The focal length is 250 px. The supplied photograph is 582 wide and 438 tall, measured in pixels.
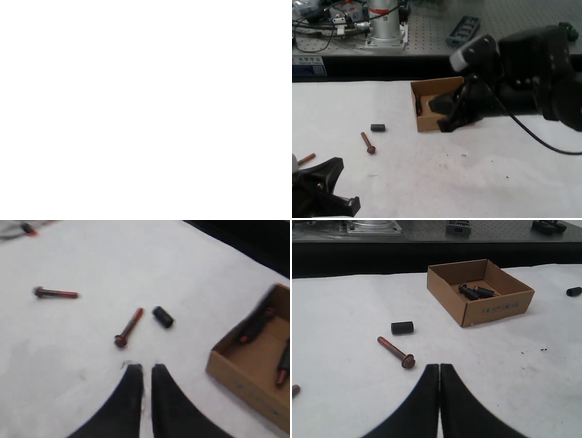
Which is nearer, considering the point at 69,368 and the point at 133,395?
the point at 133,395

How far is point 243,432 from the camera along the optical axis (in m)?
0.277

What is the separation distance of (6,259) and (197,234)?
0.391 m

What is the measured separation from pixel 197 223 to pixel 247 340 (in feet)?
1.041

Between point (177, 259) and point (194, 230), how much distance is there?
97mm

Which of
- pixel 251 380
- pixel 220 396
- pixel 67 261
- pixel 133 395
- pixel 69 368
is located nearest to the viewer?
pixel 133 395

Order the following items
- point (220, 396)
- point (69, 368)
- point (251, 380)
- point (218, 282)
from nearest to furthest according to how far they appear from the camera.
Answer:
point (251, 380)
point (220, 396)
point (69, 368)
point (218, 282)

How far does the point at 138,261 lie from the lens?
18.39 inches

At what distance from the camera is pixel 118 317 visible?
0.391 m

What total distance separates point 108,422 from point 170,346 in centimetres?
28.0

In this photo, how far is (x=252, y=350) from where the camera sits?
33.1 centimetres

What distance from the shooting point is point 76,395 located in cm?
32.3

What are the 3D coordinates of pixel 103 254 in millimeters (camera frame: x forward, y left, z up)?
(490, 82, 146)

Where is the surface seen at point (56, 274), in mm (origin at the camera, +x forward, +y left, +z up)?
(471, 167, 103)

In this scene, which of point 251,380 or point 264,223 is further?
point 264,223

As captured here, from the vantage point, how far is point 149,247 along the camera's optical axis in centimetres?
48.6

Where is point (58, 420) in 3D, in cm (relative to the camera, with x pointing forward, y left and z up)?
(30.7, 10.3, -10.7)

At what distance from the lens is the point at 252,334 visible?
33.3 cm

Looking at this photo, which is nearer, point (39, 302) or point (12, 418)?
point (12, 418)

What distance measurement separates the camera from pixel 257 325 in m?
0.336

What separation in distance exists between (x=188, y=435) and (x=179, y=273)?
39.0 cm

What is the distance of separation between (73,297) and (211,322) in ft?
0.756

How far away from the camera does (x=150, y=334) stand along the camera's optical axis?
365mm
